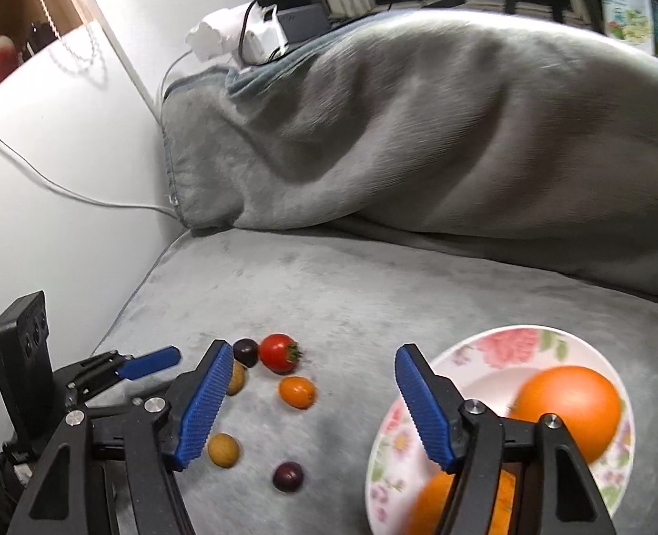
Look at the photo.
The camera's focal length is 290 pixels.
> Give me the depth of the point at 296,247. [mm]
Looks like 320 millimetres.
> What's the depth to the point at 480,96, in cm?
Looks like 14 centimetres.
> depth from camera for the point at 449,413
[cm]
It's 7 centimetres away.
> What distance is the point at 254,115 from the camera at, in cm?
21 centimetres from the camera.
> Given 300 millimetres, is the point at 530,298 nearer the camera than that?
yes
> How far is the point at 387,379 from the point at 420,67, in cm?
Roughly 22 centimetres.
